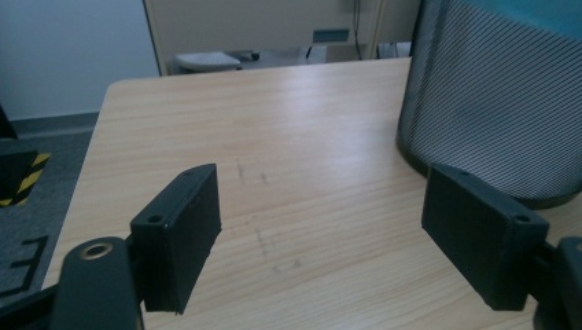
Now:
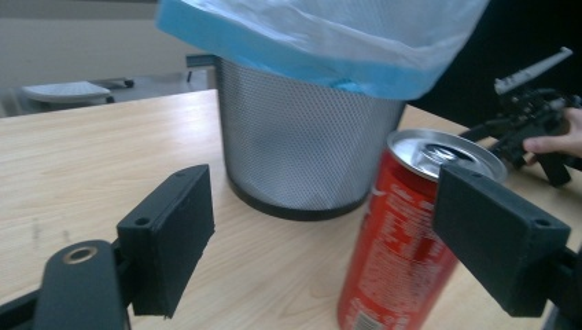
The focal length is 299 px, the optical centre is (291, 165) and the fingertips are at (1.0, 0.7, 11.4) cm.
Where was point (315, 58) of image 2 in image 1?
out of view
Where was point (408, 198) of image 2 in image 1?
out of view
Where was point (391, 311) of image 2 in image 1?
out of view
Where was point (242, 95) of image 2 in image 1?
[463, 52]
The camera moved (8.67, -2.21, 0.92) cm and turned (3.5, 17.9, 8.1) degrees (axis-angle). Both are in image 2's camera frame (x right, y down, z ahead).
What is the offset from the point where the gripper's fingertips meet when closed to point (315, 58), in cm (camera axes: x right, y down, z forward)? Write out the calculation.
Match in image 1: out of view, so can't triangulate
Estimated depth ≈ 20.6 cm
Right of the camera = (x − centre x) × depth ÷ focal length = (315 − 291) × 20.6 ÷ 299 = 1.7 cm
Down from the camera = (y − centre y) × depth ÷ focal length = (58 − 165) × 20.6 ÷ 299 = -7.4 cm
From the fingertips = (right, down, depth) − fingertips = (1.7, -7.4, 20.6) − (1.0, 0.7, 11.4) = (0.7, -8.1, 9.2) cm
If I closed now, would that point be between the fingertips? no
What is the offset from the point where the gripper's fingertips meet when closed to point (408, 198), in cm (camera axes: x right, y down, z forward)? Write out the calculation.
Match in image 1: out of view, so can't triangulate
Estimated depth ≈ 12.9 cm
Right of the camera = (x − centre x) × depth ÷ focal length = (408 − 291) × 12.9 ÷ 299 = 5.0 cm
Down from the camera = (y − centre y) × depth ÷ focal length = (198 − 165) × 12.9 ÷ 299 = 1.4 cm
From the fingertips = (right, down, depth) − fingertips = (5.0, 1.4, 12.9) − (1.0, 0.7, 11.4) = (4.0, 0.7, 1.5) cm
If I closed now, would that point be between the fingertips? maybe
